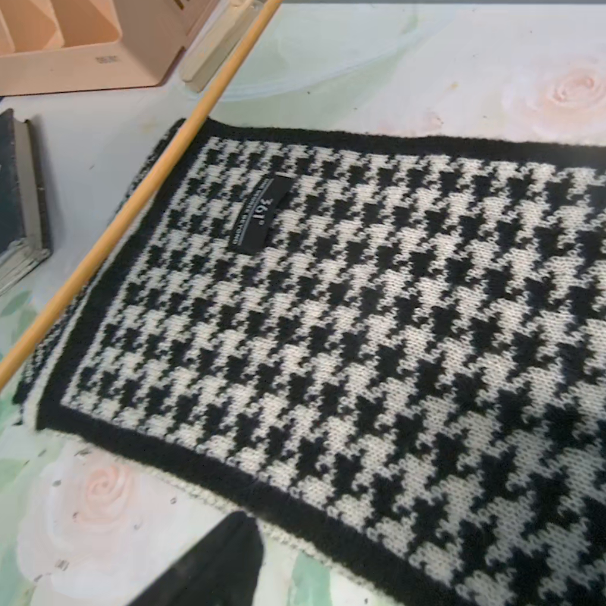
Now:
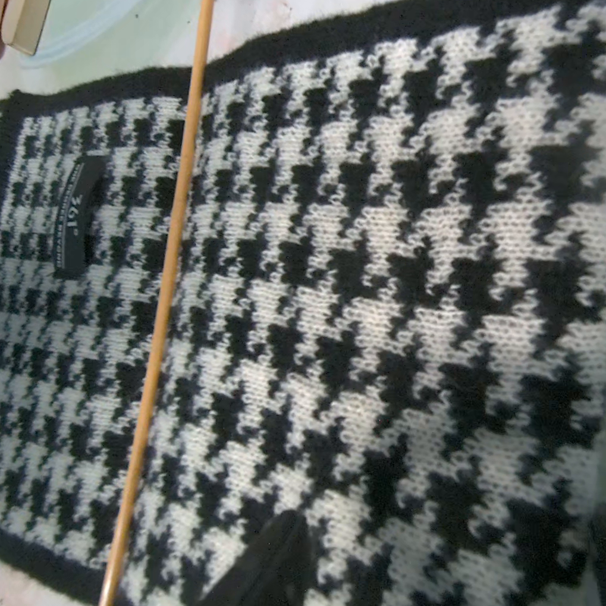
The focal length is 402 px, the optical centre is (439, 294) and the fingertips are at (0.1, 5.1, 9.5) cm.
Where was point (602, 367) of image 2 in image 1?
out of view
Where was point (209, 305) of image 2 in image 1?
[380, 288]
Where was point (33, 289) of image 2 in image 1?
[200, 256]
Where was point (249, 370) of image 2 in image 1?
[412, 333]
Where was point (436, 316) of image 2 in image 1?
[554, 316]
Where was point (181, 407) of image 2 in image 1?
[347, 351]
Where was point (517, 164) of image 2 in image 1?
out of view
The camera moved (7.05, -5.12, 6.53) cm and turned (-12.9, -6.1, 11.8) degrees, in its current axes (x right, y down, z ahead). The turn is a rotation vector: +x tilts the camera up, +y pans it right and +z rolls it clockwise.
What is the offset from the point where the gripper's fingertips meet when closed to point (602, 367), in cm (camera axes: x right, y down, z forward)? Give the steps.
Same point in image 1: out of view, so can't triangulate
Depth by eye ~ 9.9 cm
Right of the camera = (x - centre x) * depth / focal length = (602 - 439) * 9.9 / 402 = 4.0 cm
Down from the camera = (y - centre y) * depth / focal length = (367 - 294) * 9.9 / 402 = 1.8 cm
Offset = (right, down, depth) - fingertips = (4.0, 1.8, 9.9) - (0.1, 5.1, 9.5) = (3.9, -3.3, 0.4) cm
Would the fingertips close on that exact spot? no
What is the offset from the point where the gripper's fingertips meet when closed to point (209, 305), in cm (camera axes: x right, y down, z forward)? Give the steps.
Same point in image 1: (380, 288)
Lens distortion: small
Without the rotation = (380, 288) rotated by (12.9, 6.1, -11.8) degrees = (413, 205)
Disparity in x = 413 - 209 = 204 px
Pixels from centre = 413 - 439 = -26 px
Depth = (focal length * move right - pixels from centre * move ahead) / disparity = (402 * 7.05 - (-26) * 6.53) / 204 = (2834.1 - (-169.78)) / 204 = 3003.88 / 204 = 14.7 cm
Right of the camera = (x - centre x) * depth / focal length = (209 - 439) * 14.7 / 402 = -8.4 cm
Down from the camera = (y - centre y) * depth / focal length = (305 - 294) * 14.7 / 402 = 0.4 cm
Offset = (right, down, depth) - fingertips = (-8.4, 0.4, 14.7) - (0.1, 5.1, 9.5) = (-8.5, -4.7, 5.2) cm
Would the fingertips close on that exact spot? no
